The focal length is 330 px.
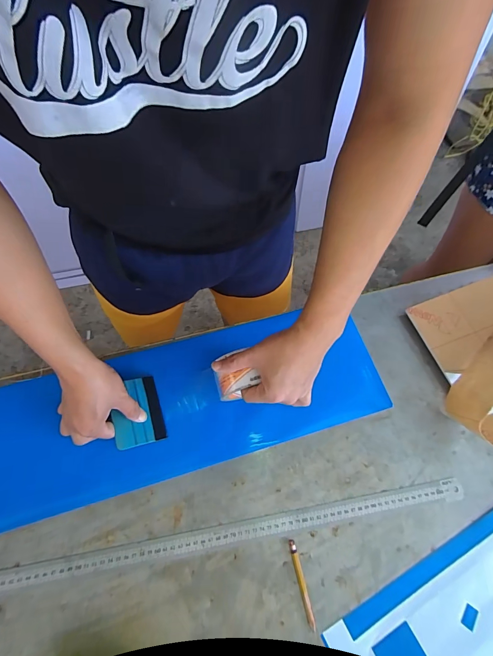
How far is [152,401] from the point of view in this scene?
1.634ft

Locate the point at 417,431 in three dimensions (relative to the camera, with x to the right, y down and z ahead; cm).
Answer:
(26.4, 16.0, 50.9)

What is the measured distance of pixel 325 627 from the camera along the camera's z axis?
1.345 ft

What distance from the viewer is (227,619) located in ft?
1.339

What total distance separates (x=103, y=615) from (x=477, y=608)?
1.542ft

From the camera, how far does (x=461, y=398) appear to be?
1.633 ft

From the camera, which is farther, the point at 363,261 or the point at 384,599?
the point at 384,599

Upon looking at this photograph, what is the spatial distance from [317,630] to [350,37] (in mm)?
587

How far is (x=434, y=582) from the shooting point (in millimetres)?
435

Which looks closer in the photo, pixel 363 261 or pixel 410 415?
pixel 363 261

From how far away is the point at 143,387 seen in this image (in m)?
0.500

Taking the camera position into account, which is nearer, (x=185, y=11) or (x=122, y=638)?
(x=185, y=11)

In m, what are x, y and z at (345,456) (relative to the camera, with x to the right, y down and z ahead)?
(0.148, 0.191, 0.488)

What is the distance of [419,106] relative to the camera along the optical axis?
0.872 ft

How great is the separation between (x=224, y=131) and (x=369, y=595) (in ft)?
1.807

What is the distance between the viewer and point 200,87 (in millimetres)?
204

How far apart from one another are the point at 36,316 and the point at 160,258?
17.0 centimetres

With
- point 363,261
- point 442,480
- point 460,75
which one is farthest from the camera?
point 442,480

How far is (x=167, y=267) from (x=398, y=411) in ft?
1.362

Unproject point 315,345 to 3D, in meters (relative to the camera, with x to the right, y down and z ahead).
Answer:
(0.080, 0.021, 0.383)

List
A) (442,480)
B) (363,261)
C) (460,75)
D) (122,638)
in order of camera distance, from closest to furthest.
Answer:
(460,75) < (363,261) < (122,638) < (442,480)

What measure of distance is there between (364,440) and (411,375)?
0.455 ft

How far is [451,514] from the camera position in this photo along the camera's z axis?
0.462m
